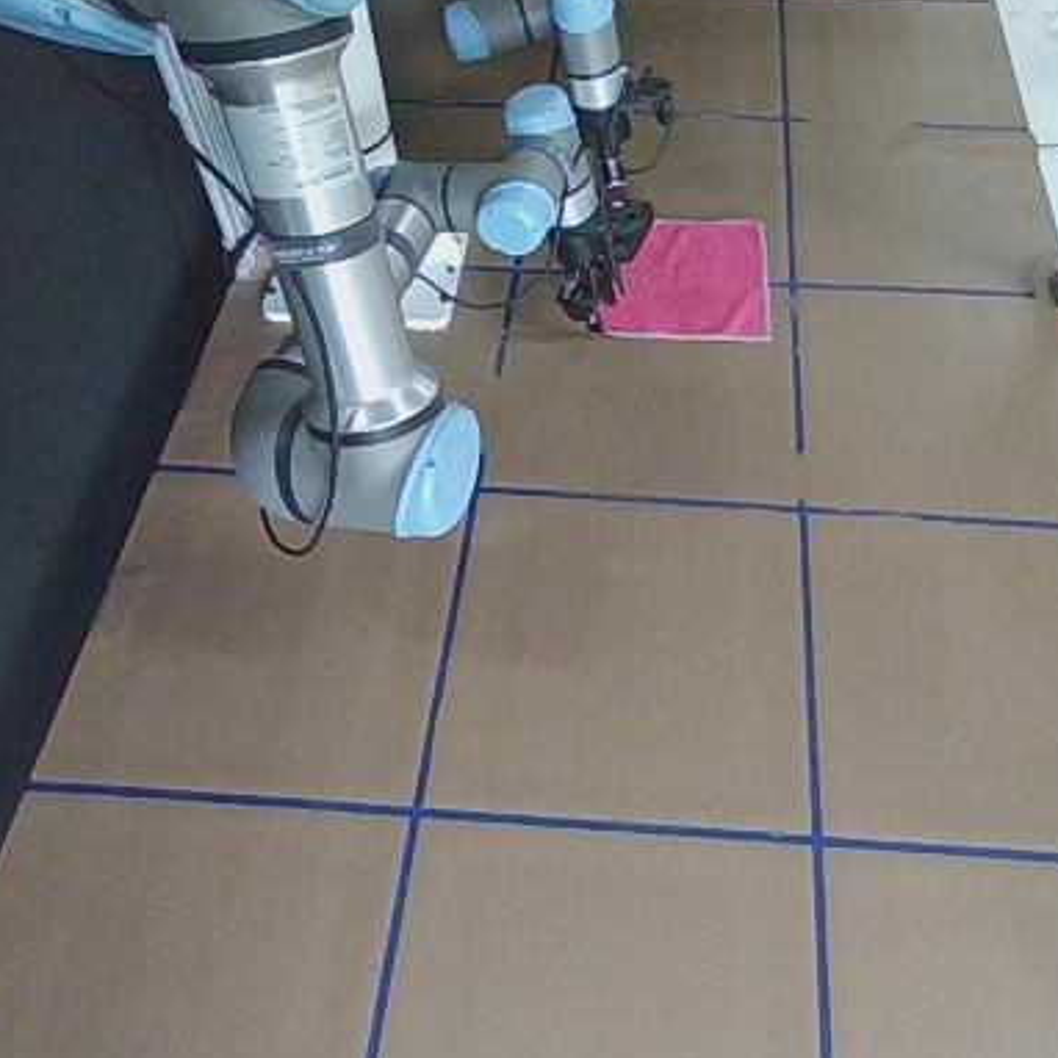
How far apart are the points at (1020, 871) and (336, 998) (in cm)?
65.7
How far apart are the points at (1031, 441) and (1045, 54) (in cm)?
111.8
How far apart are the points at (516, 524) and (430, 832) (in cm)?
37.8
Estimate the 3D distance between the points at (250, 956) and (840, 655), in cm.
66.6
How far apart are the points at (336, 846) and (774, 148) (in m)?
1.250
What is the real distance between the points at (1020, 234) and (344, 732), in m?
1.199
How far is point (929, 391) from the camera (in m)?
1.348
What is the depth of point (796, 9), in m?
1.884
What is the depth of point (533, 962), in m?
0.939
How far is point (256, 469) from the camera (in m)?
0.888
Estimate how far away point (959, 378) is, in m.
1.358
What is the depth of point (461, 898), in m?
0.974
